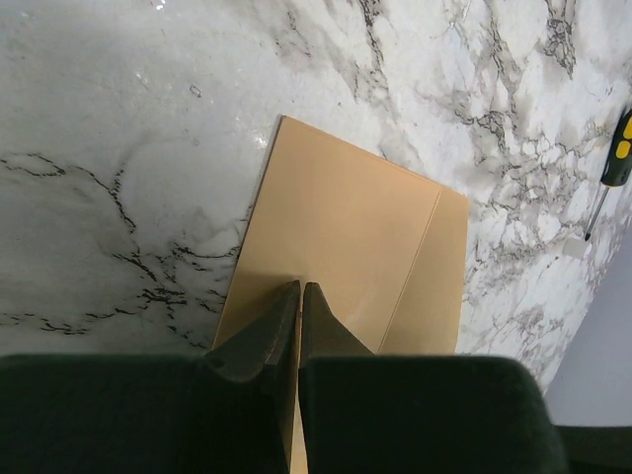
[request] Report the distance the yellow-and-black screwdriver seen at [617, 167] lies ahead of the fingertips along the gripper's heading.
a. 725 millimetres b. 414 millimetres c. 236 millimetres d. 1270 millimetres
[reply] c
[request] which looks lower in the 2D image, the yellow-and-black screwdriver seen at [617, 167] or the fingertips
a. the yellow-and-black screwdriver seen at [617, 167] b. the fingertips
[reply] b
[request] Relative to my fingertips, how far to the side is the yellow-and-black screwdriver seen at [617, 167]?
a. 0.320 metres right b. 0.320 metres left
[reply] a
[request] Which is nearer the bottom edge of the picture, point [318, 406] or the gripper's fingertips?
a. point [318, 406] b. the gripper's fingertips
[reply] a
